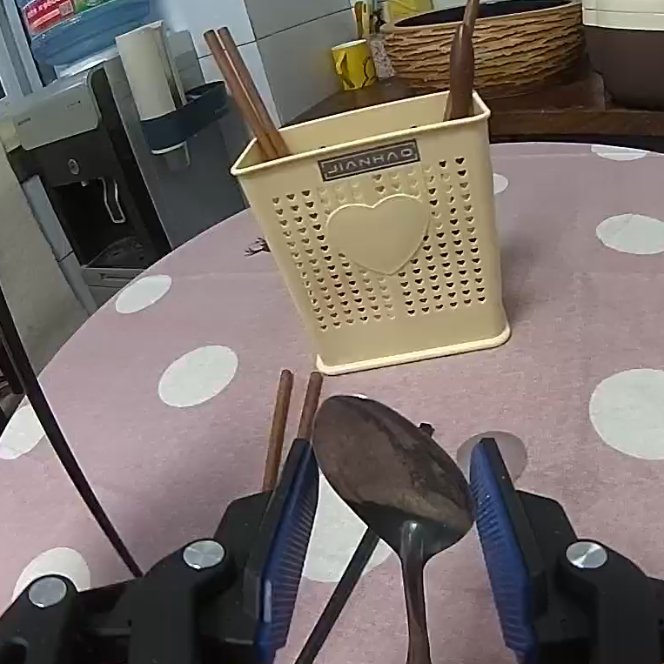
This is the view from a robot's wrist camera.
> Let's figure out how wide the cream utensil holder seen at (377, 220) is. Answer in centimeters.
~13.0 cm
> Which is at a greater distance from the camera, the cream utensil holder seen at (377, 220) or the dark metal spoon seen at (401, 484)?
the cream utensil holder
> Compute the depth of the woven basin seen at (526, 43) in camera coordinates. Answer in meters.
~0.740 m
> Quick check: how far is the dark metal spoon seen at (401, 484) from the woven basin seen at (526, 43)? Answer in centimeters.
~80.3 cm
